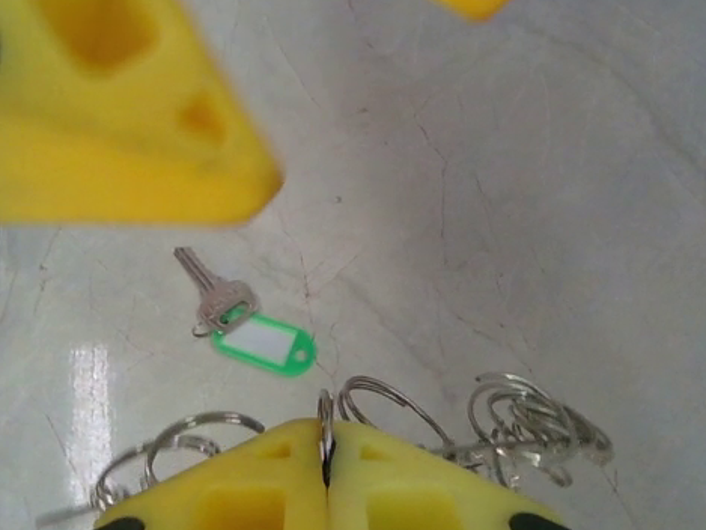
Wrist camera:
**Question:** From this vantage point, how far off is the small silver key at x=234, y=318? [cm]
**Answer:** Depth: 27.0cm.

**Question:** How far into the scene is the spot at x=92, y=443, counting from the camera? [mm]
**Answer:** The camera is 247mm from the spot at x=92, y=443.

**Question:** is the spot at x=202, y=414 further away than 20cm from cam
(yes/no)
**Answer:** Yes

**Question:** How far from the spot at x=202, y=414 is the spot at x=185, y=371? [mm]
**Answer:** That's roughly 21mm.

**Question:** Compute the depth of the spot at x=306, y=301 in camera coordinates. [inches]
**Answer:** Somewhere near 10.9in.

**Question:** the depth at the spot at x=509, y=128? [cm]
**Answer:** 32.1cm or so.

